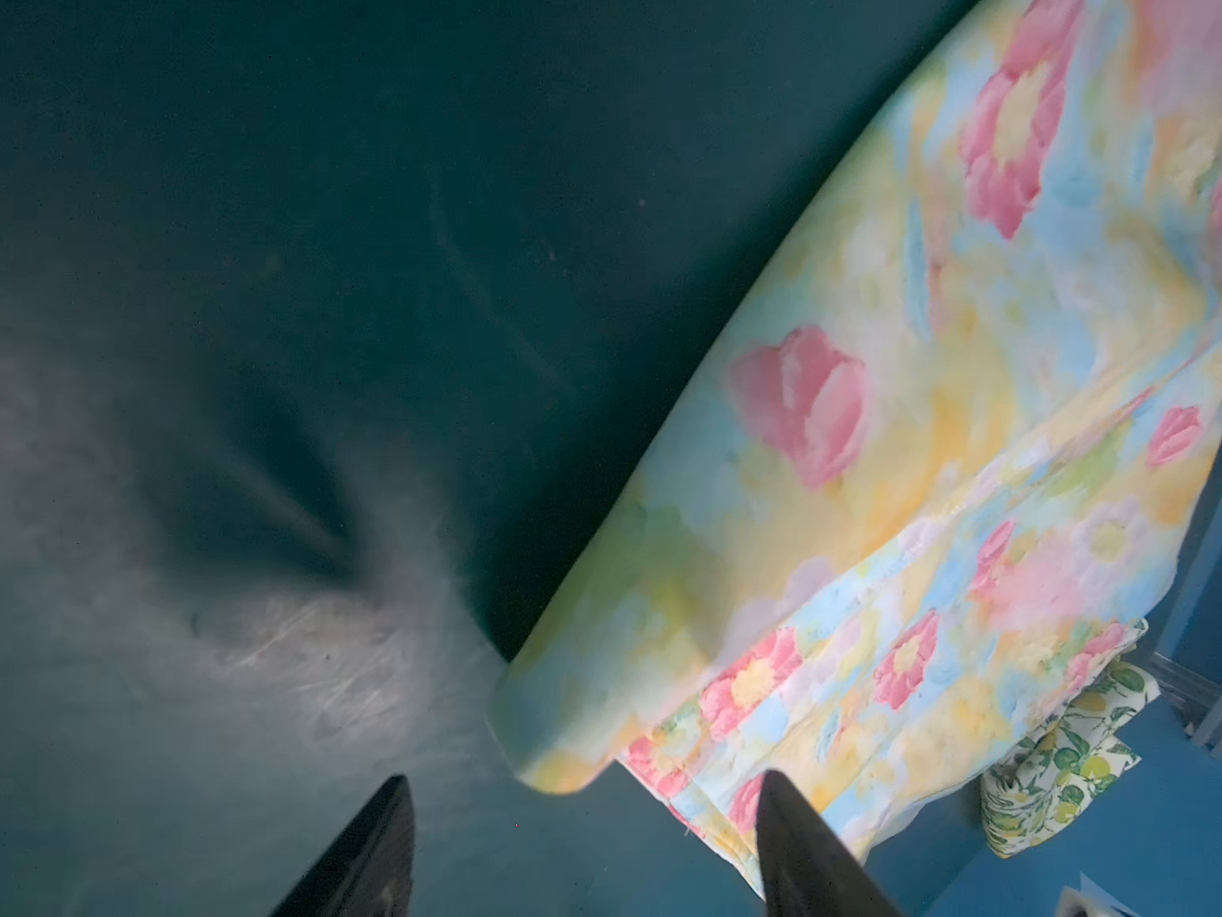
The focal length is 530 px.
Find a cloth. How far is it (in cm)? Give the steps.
Pixel: (1072, 756)
Opposite edges: (986, 833), (1157, 684)
Size in pixels = sqrt((1157 - 986)^2 + (833 - 684)^2) = 227 px
Actual size: about 18.8 cm
Distance from the camera = focal length * actual size / size in pixels = 530 * 18.8 / 227 = 43.9 cm
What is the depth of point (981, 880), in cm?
66.6
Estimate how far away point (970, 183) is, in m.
0.131
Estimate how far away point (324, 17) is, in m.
0.072
